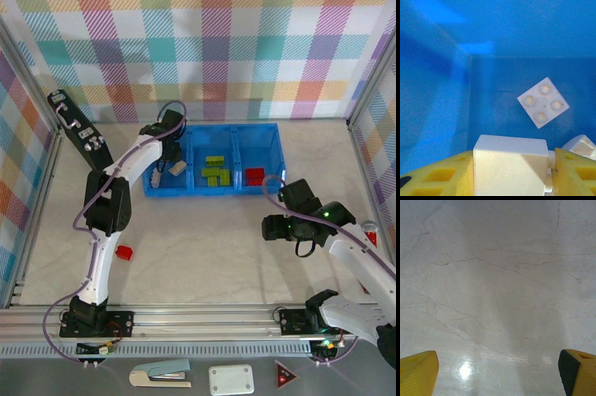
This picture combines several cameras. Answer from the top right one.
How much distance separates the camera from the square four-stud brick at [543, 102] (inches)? 5
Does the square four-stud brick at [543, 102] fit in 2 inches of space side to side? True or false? True.
